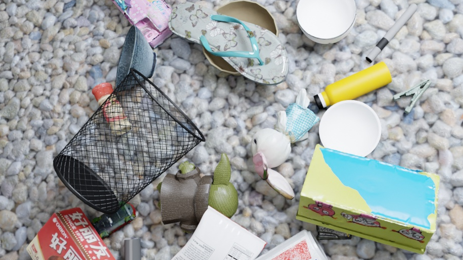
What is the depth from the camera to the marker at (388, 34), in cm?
89.0
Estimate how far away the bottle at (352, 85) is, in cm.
86.7
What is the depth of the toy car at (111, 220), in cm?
89.0
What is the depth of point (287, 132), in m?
0.797
